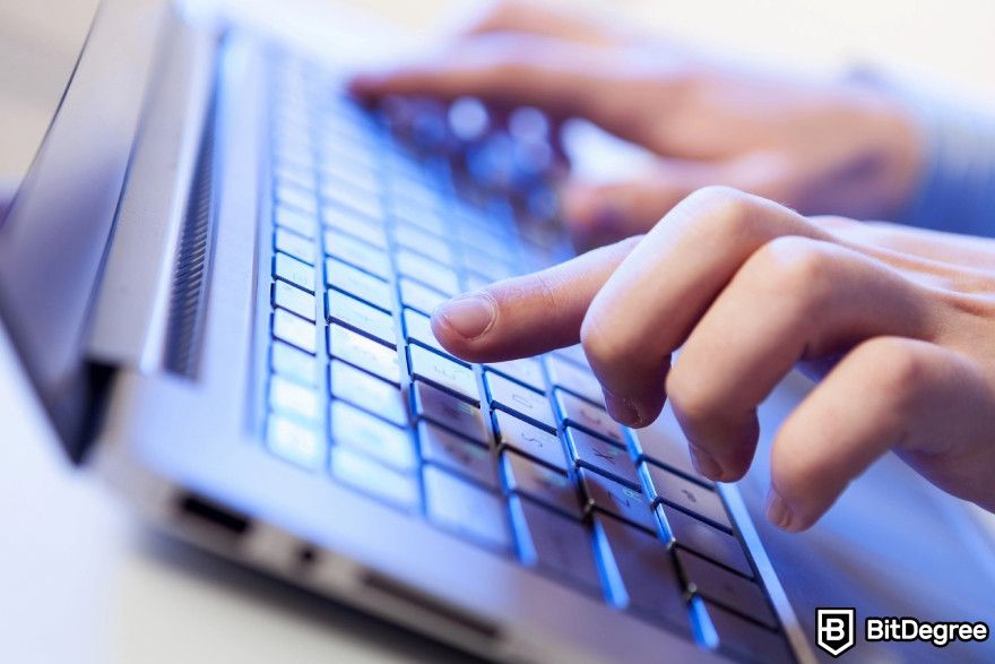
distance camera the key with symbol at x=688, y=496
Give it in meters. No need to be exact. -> 0.19 m
